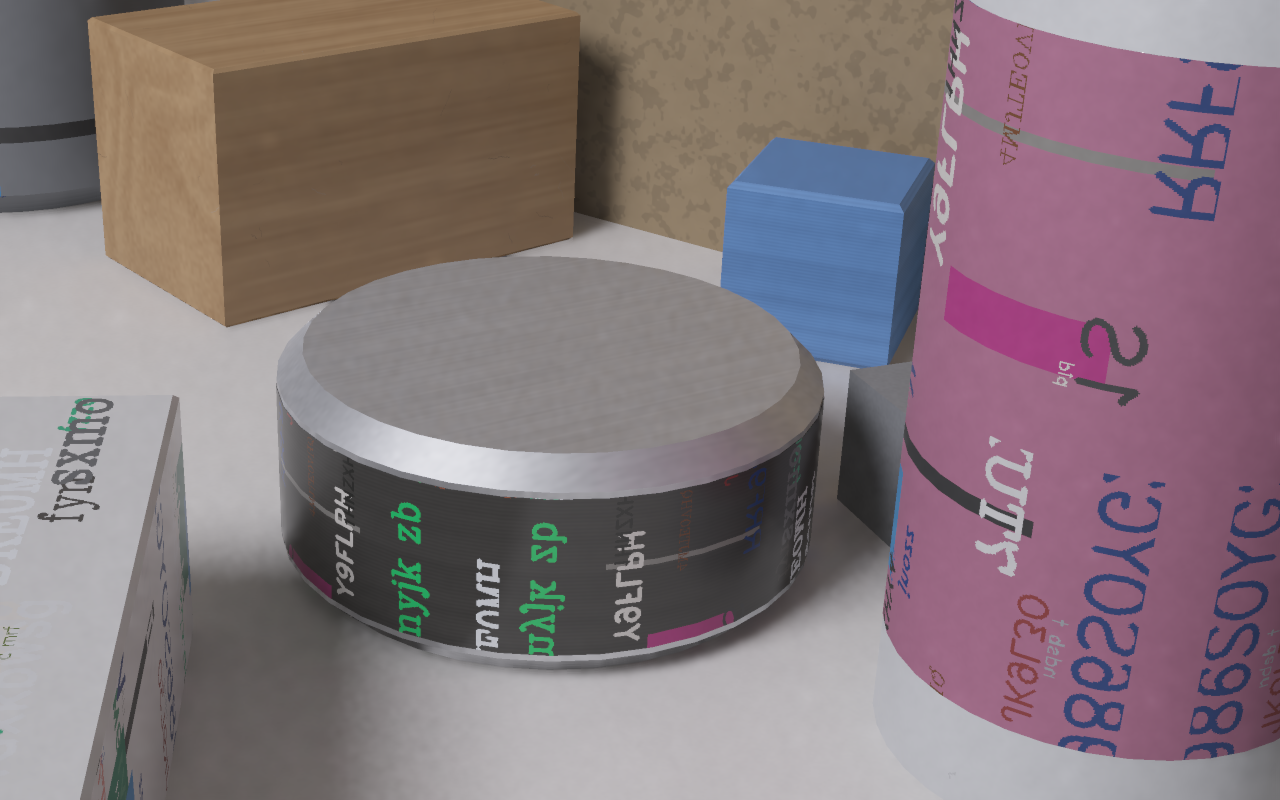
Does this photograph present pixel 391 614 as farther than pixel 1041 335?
Yes

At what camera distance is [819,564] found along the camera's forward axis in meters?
0.30

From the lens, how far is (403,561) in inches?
10.41

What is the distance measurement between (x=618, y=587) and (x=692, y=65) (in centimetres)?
18.9

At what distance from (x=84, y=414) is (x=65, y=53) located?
194 millimetres

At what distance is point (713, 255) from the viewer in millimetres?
432

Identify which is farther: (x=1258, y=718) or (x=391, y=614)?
(x=391, y=614)

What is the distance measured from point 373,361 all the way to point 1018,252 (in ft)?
0.35

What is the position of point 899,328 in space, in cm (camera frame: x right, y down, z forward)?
(5.3, -1.5, 38.1)

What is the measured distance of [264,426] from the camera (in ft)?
1.11

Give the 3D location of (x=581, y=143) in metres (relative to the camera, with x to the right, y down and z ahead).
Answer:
(-0.014, -0.061, 0.447)

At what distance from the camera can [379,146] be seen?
0.39 meters

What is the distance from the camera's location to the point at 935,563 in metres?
0.24

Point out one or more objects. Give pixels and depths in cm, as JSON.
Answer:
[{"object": "can", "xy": [547, 459], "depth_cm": 25.6}, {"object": "cube", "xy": [831, 245], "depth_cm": 36.7}]

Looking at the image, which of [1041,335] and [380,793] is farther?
[380,793]

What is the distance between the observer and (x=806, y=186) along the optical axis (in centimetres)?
36.8

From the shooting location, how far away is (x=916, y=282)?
394 mm

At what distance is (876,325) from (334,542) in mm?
139
